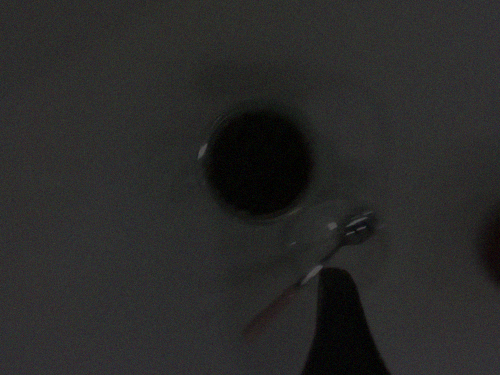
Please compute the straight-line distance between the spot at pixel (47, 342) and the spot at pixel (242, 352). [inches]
7.2 inches

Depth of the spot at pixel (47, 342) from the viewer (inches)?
17.7 inches

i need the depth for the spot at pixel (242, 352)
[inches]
17.5 inches

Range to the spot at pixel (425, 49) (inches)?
15.8 inches

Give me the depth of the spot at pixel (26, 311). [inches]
17.6 inches

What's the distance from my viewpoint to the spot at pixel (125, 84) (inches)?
16.4 inches

